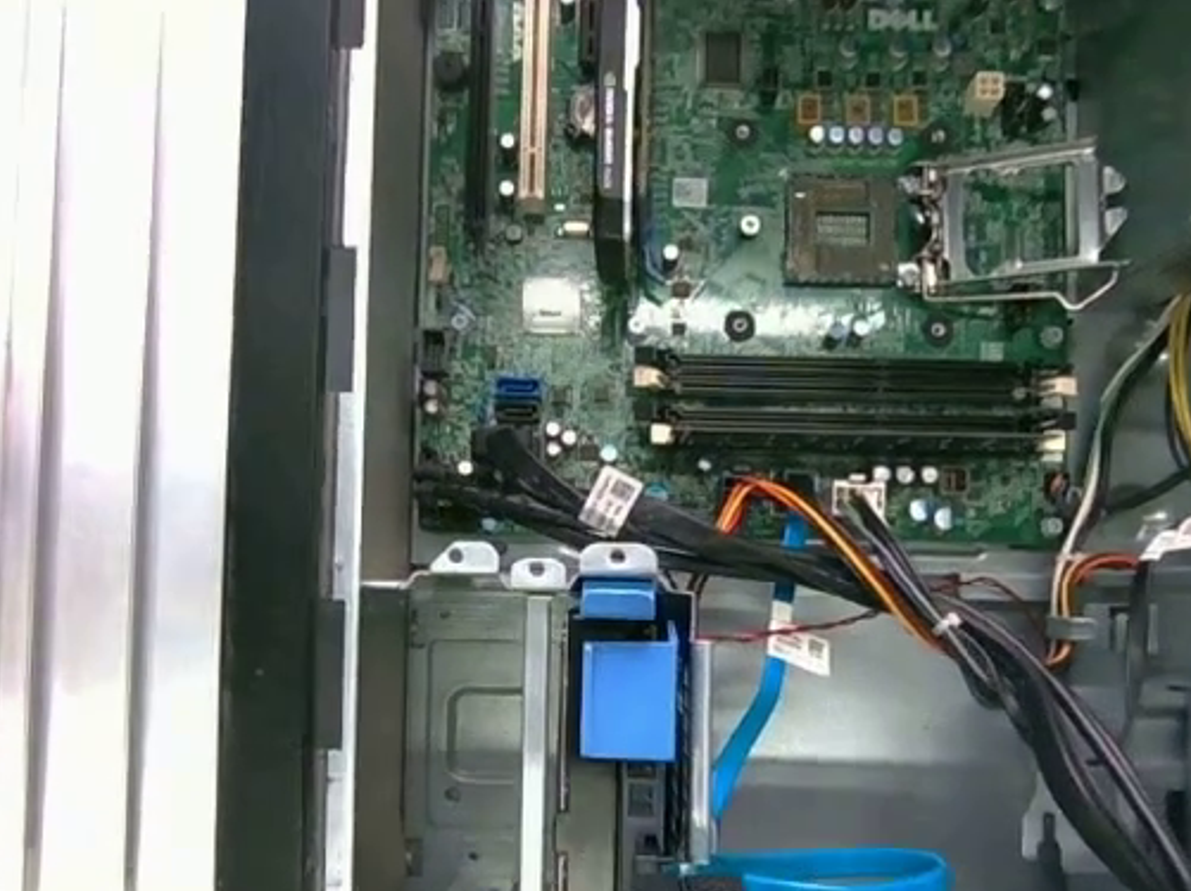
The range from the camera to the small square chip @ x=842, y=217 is 14.0 inches.
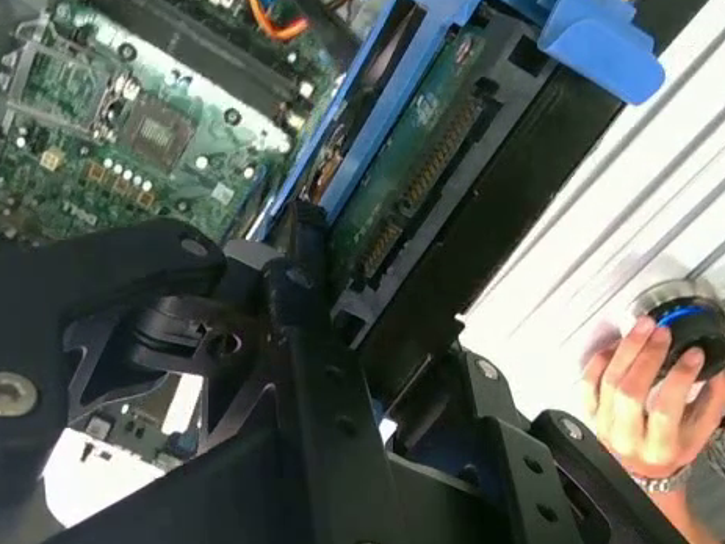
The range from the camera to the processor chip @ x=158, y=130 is 16.2 inches.
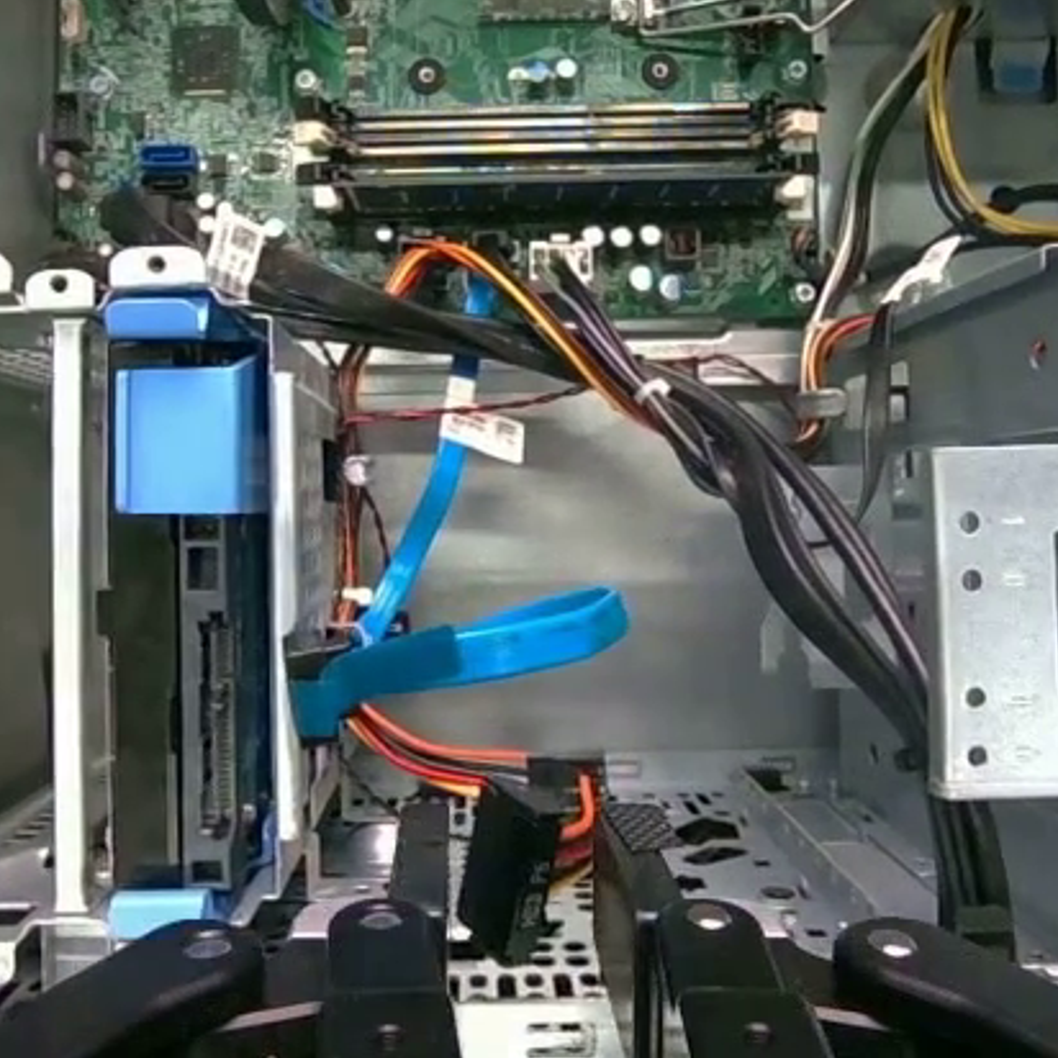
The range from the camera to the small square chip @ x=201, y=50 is 12.9 inches.
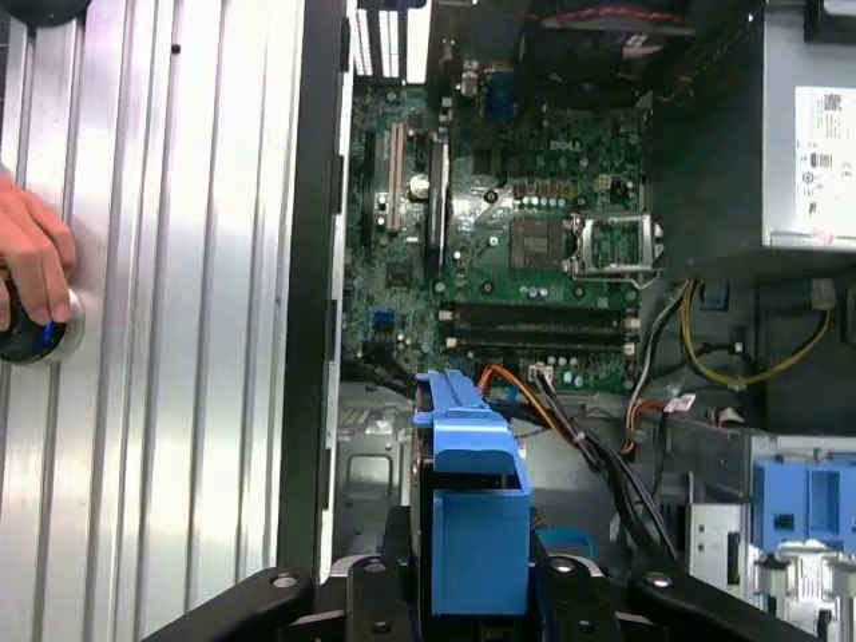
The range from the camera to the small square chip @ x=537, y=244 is 17.0 inches.
